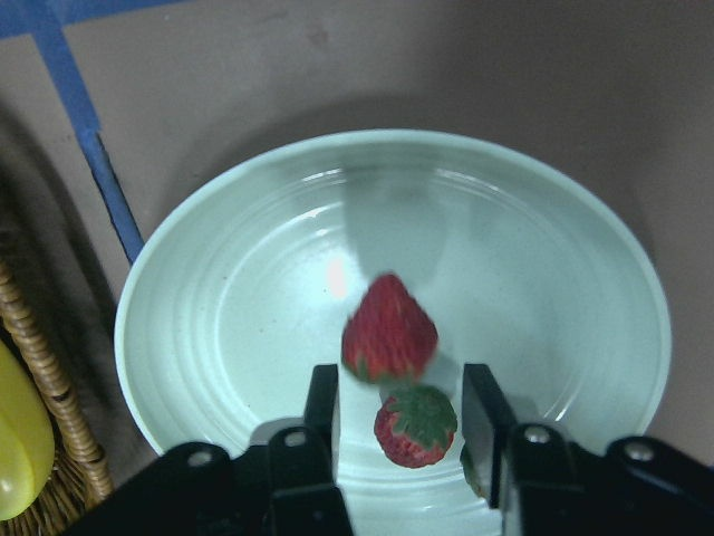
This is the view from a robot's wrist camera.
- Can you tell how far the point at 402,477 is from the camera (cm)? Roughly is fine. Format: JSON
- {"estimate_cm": 24}
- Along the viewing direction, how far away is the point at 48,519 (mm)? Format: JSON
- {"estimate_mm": 247}
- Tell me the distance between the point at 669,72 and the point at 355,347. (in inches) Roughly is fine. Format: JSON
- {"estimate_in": 5}
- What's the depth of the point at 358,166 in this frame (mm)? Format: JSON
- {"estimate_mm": 157}
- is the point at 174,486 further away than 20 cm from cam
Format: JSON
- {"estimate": false}
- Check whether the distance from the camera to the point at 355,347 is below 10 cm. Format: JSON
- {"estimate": false}
